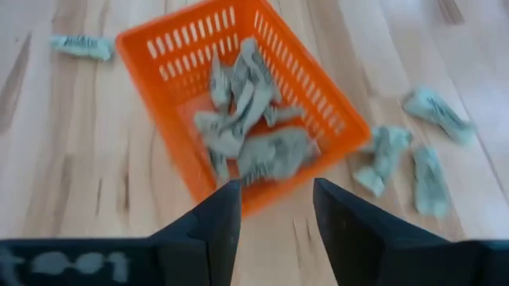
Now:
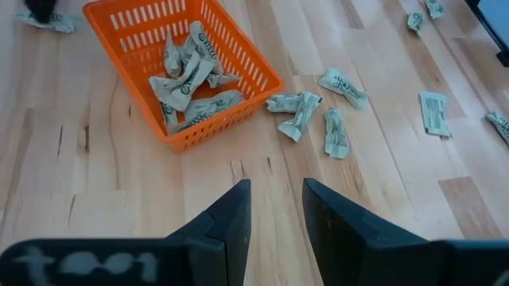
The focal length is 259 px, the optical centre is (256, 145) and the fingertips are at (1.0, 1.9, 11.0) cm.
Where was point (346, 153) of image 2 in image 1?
[446, 208]
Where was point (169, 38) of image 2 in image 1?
[216, 61]
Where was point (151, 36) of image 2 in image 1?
[195, 60]
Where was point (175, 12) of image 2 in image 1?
[222, 27]
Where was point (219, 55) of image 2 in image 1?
[277, 79]
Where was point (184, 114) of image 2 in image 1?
[237, 163]
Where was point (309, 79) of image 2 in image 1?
[391, 103]
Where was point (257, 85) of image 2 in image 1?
[329, 126]
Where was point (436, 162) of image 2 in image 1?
out of view
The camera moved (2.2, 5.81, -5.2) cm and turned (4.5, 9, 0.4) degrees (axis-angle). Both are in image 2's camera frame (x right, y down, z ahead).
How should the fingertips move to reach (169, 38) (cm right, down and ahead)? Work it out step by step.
Match in image 1: (216, 61)
Lens distortion: small
Without the rotation = (216, 61) rotated by (-4.5, -9, -0.4) degrees = (174, 81)
Parallax in y = 81 - 38 = 43 px
Pixels from centre = 81 - 145 = -64 px
Depth = (focal length × move down - pixels from centre × move ahead) / parallax = (259 × 5.81 - (-64) × (-5.2)) / 43 = (1504.79 - 332.8) / 43 = 1171.99 / 43 = 27.3 cm
Right of the camera ≈ -9.2 cm
Down from the camera ≈ -11.4 cm
From the fingertips = (right, down, depth) - fingertips = (-9.2, -11.4, 27.3) - (1.0, 1.9, 11.0) = (-10.2, -13.3, 16.3) cm
Would the fingertips close on that exact spot? no
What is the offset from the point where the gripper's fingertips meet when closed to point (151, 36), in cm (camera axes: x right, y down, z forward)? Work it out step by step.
Match in image 1: (195, 60)
Lens distortion: small
Without the rotation = (195, 60) rotated by (-4.5, -9, -0.4) degrees = (151, 79)
Parallax in y = 79 - 36 = 43 px
Pixels from centre = 79 - 145 = -66 px
Depth = (focal length × move down - pixels from centre × move ahead) / parallax = (259 × 5.81 - (-66) × (-5.2)) / 43 = (1504.79 - 343.2) / 43 = 1161.59 / 43 = 27.0 cm
Right of the camera ≈ -11.1 cm
Down from the camera ≈ -11.6 cm
From the fingertips = (right, down, depth) - fingertips = (-11.1, -11.6, 27.0) - (1.0, 1.9, 11.0) = (-12.1, -13.5, 16.0) cm
Would the fingertips close on that exact spot? no
